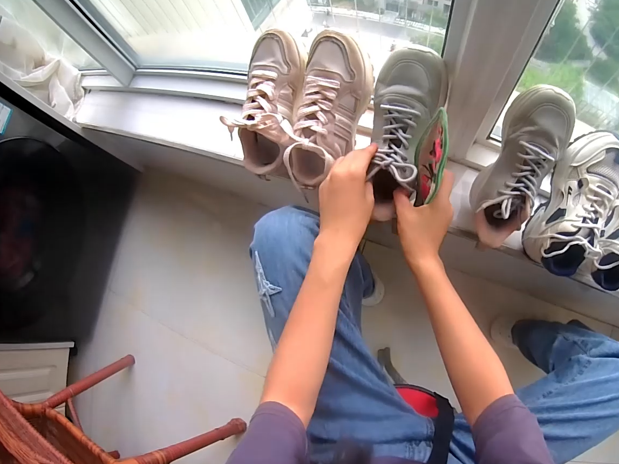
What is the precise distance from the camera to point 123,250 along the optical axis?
1017 mm

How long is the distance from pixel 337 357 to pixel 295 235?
0.171 metres

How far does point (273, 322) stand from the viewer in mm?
420

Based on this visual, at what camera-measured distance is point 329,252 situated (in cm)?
35.3

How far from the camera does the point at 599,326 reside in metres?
0.622

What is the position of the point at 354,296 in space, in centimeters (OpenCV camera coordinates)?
(6.6, 9.4, 47.9)

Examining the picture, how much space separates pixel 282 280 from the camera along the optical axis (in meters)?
0.409

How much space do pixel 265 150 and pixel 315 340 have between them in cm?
31.7

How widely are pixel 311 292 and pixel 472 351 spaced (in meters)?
0.188

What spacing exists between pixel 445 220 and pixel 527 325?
42.6 centimetres

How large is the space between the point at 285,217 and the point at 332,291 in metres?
0.124

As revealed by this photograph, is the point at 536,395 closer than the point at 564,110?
No

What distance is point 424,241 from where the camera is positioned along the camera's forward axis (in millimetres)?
374

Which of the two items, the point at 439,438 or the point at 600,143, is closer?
the point at 600,143

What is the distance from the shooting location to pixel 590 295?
2.007 feet

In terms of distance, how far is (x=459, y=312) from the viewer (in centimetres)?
34.0

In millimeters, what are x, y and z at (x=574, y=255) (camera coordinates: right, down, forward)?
(342, 25, 331)

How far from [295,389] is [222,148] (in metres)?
0.458

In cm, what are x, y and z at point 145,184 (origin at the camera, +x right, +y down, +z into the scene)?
(-56.3, -16.7, 102.6)

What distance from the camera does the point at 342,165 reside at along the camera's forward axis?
14.54 inches
